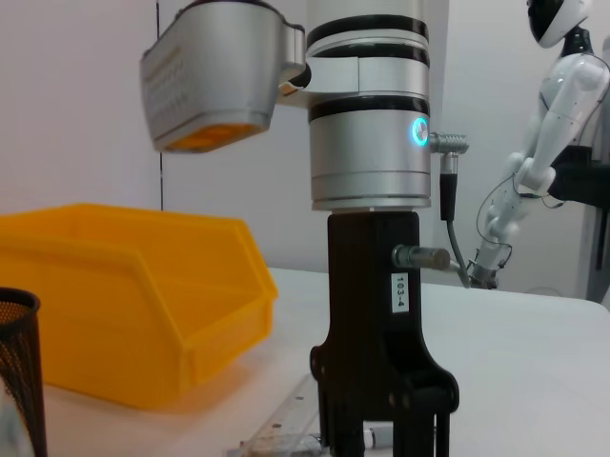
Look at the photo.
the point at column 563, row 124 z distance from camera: 1.71 m
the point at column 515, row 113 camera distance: 2.50 m
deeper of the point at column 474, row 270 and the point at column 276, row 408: The point at column 474, row 270
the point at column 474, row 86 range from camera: 2.53 m
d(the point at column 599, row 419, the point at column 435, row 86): 0.47 m
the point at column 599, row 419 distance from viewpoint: 0.42 m
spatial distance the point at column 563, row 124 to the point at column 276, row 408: 1.58 m
